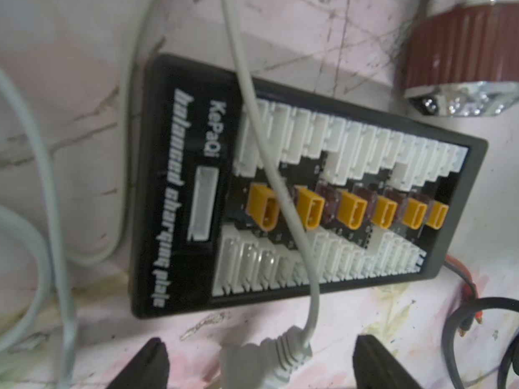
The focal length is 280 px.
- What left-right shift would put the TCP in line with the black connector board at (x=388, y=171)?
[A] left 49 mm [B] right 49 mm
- B
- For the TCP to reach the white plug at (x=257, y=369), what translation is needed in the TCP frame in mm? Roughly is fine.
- left 2 mm; down 17 mm; forward 5 mm
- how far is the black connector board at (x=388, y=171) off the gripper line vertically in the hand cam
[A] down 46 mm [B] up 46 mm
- B
